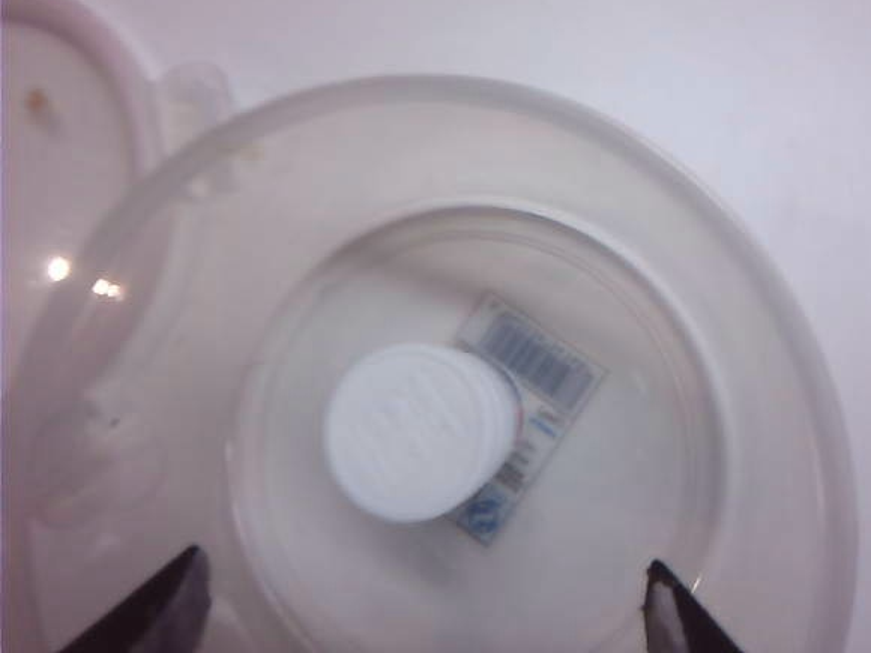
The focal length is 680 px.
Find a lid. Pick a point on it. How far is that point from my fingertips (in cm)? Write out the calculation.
Where the fingertips would meet: at (425, 556), depth ~ 9.6 cm
Lid: at (478, 216), depth ~ 19.9 cm
Forward = object depth - fingertip depth = 19.9 - 9.6 = 10.3 cm
Right of the fingertips ~ 0.6 cm
Down from the fingertips ~ -5.9 cm
Straight-line distance = sqrt(forward**2 + right**2 + down**2) = sqrt(10.3**2 + 0.6**2 + (-5.9)**2) = 11.9 cm
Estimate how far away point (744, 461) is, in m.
0.18
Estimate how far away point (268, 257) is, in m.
0.21
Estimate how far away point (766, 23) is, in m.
0.19
